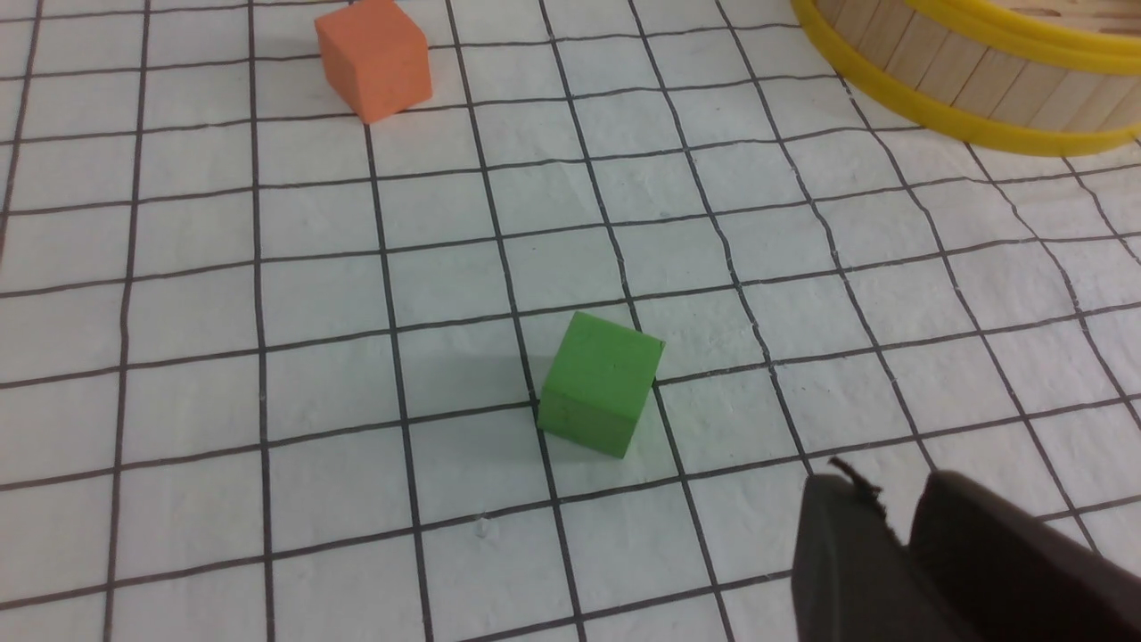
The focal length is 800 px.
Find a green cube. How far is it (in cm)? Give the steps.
Pixel: (600, 382)
Opposite edges: (577, 443), (620, 325)
Size in pixels = sqrt((620 - 577)^2 + (443 - 325)^2) = 126 px
True size: about 4.6 cm
Depth = focal length * true size / size in pixels = 800 * 4.6 / 126 = 29.2 cm
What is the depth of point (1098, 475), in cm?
31.5
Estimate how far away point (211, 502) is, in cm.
27.1
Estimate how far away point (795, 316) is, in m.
0.338
